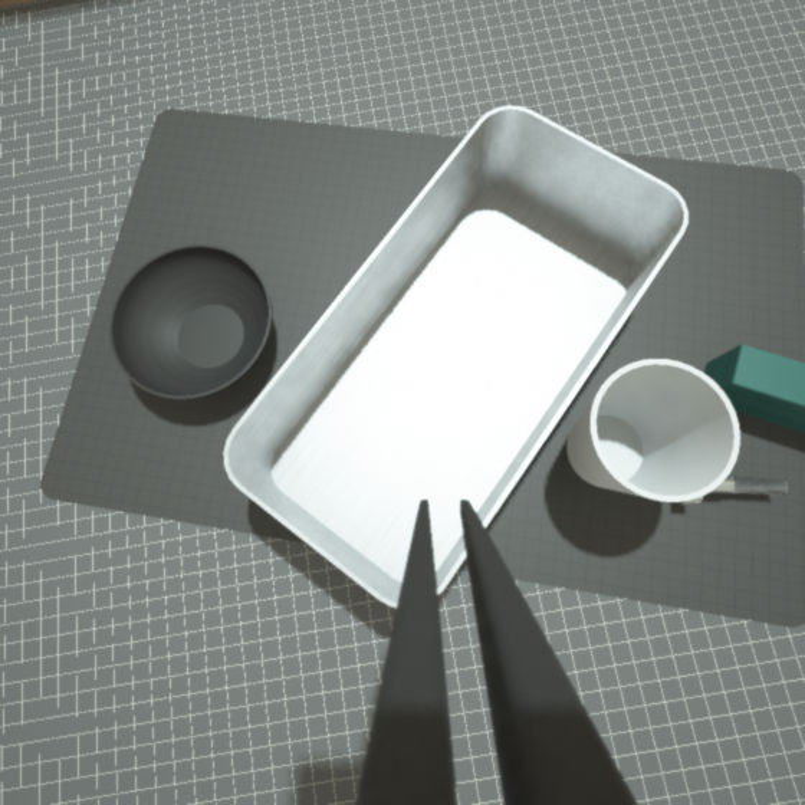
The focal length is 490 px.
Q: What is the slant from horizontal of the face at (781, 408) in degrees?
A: 90°.
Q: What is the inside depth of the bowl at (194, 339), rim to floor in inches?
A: 1.4 in.
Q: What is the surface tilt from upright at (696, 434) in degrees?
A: 8°.
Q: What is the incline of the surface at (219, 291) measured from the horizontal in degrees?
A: 35°.
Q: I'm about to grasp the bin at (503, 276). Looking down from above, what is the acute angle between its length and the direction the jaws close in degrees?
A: 54°.
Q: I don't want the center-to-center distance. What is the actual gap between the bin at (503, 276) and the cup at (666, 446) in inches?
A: 0.4 in.
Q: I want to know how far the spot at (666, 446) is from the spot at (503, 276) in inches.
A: 7.0 in.
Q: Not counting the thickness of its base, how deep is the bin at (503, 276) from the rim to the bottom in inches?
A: 3.3 in.
